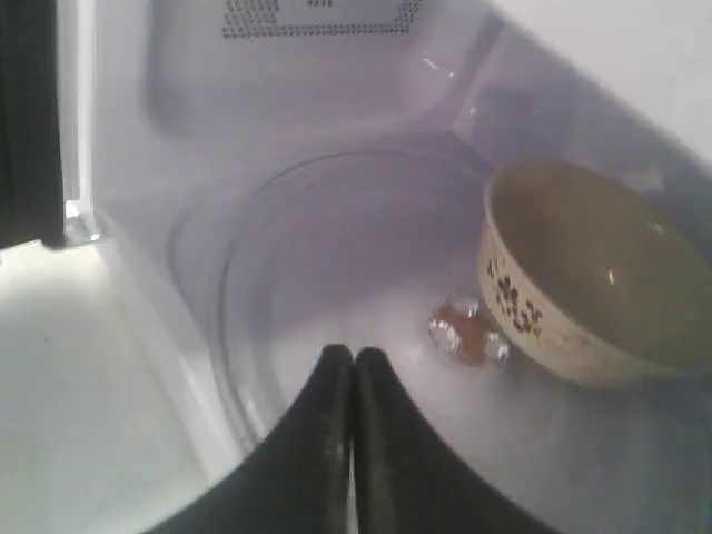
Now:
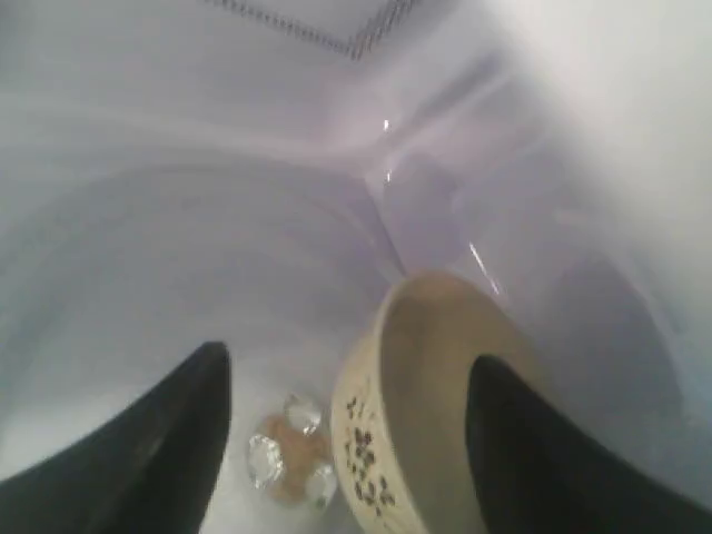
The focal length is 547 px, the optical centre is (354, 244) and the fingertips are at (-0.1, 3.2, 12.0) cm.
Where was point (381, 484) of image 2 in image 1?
[528, 308]
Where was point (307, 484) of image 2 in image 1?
[485, 349]
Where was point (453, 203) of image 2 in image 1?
[533, 113]
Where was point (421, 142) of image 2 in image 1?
[484, 79]
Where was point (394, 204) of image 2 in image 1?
[485, 137]
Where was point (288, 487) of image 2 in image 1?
[470, 352]
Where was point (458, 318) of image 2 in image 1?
[561, 194]
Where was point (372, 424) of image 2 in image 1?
[506, 268]
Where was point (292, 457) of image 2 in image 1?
[464, 331]
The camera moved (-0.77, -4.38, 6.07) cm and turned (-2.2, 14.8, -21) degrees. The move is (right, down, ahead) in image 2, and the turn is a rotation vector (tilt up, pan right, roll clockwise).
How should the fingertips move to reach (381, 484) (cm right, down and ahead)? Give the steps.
Match in image 1: (528, 308)
Lens distortion: small
Corrected for the turn = (528, 308) rotated by (2.2, -14.8, 21) degrees = (355, 315)
Parallax in y = 315 - 484 = -169 px
Pixels from centre = 315 - 244 = 71 px
Depth = (focal length * move down - pixels from centre * move ahead) / parallax = (547 * (-4.38) - 71 * 6.07) / (-169) = (-2395.86 - 430.97) / (-169) = -2826.83 / (-169) = 16.7 cm
Right of the camera = (x - centre x) * depth / focal length = (381 - 354) * 16.7 / 547 = 0.8 cm
Down from the camera = (y - centre y) * depth / focal length = (484 - 244) * 16.7 / 547 = 7.3 cm
Offset = (right, down, depth) - fingertips = (0.8, 7.3, 16.7) - (-0.1, 3.2, 12.0) = (0.9, 4.1, 4.7) cm
Is that point where the fingertips would close? no
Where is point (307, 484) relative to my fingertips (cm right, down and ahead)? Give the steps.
Match in image 1: (485, 349)
Lens distortion: small
Corrected for the turn = (485, 349) rotated by (2.2, -14.8, 21) degrees = (303, 340)
Parallax in y = 340 - 484 = -144 px
Pixels from centre = 340 - 244 = 96 px
Depth = (focal length * move down - pixels from centre * move ahead) / parallax = (547 * (-4.38) - 96 * 6.07) / (-144) = (-2395.86 - 582.72) / (-144) = -2978.58 / (-144) = 20.7 cm
Right of the camera = (x - centre x) * depth / focal length = (307 - 354) * 20.7 / 547 = -1.8 cm
Down from the camera = (y - centre y) * depth / focal length = (484 - 244) * 20.7 / 547 = 9.1 cm
Offset = (right, down, depth) - fingertips = (-1.8, 9.1, 20.7) - (-0.1, 3.2, 12.0) = (-1.7, 5.9, 8.7) cm
Is that point where the fingertips would close? no
